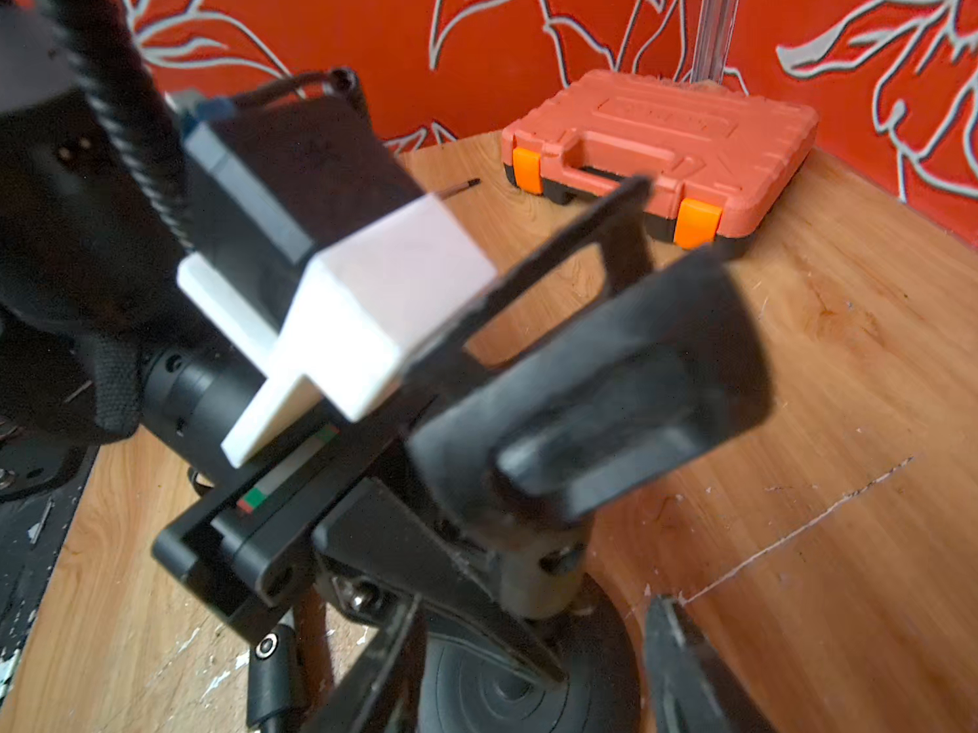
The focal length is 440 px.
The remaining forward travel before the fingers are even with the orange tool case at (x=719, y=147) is thirty-nine centimetres.
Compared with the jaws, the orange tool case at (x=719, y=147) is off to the right.
